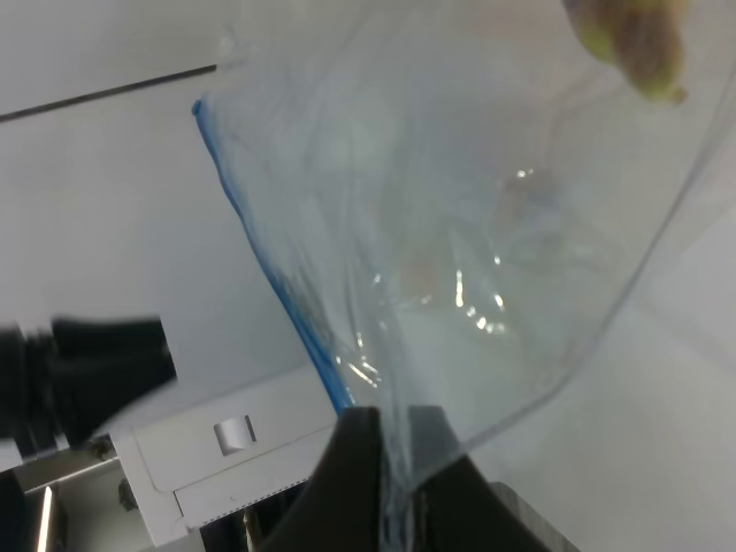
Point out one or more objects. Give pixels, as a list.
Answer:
- blue strip (277,289)

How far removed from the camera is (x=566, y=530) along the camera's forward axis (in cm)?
40.1

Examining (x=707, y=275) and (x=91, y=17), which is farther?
(x=91, y=17)

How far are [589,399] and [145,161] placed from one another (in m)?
0.449

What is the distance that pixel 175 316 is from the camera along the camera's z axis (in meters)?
0.727

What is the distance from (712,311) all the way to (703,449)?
61 millimetres

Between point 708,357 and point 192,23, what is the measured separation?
0.479 m

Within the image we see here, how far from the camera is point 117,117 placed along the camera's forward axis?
598 millimetres

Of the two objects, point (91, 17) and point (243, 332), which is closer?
point (91, 17)

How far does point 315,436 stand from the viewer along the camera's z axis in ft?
4.578

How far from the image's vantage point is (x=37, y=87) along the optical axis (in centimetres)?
55.8

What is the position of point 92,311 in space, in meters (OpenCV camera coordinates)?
(-0.268, 0.033, 0.681)

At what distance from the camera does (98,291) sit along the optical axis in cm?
67.3

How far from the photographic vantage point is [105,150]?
23.92 inches

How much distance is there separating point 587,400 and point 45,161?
48.0 cm

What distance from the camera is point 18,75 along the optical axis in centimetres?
54.8

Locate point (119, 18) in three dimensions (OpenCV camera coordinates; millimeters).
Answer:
(-197, -202, 553)

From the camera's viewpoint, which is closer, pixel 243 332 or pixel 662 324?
pixel 662 324
